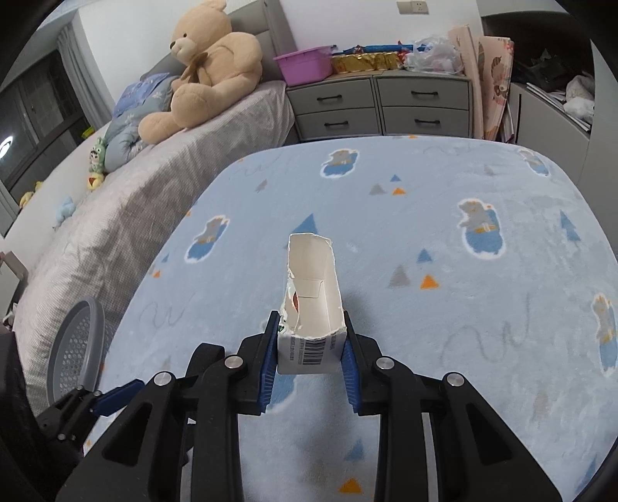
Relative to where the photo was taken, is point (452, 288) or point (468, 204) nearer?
point (452, 288)

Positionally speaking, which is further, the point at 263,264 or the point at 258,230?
the point at 258,230

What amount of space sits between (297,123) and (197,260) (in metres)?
1.14

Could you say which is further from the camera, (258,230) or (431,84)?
(431,84)

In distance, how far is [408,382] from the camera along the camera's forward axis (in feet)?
0.21

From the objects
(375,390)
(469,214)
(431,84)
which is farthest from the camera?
(431,84)

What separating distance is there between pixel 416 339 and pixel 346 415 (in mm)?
76

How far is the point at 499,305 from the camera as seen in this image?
0.485ft

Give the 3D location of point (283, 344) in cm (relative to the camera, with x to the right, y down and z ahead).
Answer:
(-1.1, 3.5, 9.4)

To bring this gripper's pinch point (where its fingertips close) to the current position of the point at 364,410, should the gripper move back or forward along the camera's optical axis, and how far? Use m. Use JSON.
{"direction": "back", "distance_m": 0.065}

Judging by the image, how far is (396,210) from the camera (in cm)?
24.7

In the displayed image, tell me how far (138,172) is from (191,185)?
0.19 m

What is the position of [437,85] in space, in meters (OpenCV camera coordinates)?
(0.576, -0.777, 0.738)

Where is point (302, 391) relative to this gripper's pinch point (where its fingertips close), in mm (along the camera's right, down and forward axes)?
(-6, 62, 27)

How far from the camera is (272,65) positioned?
0.98 meters

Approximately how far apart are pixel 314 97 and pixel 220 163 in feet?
2.11

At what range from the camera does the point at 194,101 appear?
63.3cm

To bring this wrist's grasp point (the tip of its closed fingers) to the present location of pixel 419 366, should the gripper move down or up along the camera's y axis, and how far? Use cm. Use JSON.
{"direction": "down", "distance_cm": 4.1}

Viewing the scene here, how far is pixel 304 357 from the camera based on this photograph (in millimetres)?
96

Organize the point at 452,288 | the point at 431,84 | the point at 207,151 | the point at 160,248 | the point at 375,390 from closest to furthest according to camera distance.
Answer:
the point at 375,390 < the point at 452,288 < the point at 160,248 < the point at 207,151 < the point at 431,84

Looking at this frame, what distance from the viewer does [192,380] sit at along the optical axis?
71 mm

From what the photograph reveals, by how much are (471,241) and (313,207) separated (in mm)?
187

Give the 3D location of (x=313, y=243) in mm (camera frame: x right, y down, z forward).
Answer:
(2, -9, 141)

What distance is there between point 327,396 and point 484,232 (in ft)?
0.70

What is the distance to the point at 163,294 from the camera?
0.27 metres

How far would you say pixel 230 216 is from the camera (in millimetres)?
331

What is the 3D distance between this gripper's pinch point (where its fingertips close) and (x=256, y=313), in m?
0.10
